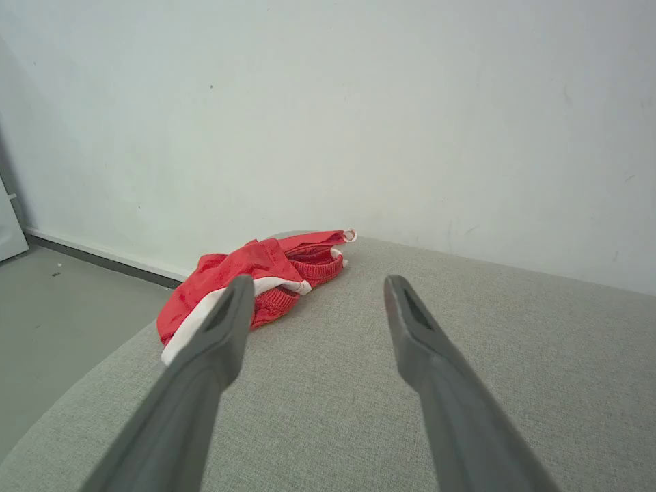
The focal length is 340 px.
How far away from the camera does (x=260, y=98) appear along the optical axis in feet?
2.257

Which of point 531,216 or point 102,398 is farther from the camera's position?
point 531,216

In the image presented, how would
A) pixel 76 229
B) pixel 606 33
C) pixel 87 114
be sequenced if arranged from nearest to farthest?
pixel 606 33 → pixel 87 114 → pixel 76 229

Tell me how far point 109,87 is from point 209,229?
0.419 m

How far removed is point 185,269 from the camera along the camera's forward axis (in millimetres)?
1020

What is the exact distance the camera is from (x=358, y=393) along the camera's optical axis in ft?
0.870

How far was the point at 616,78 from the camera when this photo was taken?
0.453 meters

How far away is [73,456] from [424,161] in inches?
23.86

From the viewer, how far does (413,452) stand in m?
0.222

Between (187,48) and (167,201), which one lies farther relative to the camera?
(167,201)

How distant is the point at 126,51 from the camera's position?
2.521 ft

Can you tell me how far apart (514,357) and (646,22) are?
48.2 cm

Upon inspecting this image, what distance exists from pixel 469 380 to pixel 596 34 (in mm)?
597

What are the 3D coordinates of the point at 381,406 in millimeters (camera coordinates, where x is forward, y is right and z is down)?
(253, 42, 125)

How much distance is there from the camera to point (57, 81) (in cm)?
89.1

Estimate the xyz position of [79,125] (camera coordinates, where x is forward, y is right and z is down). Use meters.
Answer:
(0.925, -0.684, -0.333)

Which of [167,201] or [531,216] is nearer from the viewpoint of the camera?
[531,216]

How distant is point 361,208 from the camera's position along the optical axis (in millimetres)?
697

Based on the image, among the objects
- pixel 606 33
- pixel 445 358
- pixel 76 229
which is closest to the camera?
pixel 445 358

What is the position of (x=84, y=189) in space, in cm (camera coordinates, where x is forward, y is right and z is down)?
(103.9, -75.5, -17.5)

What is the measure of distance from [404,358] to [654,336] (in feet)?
1.301

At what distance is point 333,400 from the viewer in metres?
0.260

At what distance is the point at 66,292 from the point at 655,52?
1479 millimetres
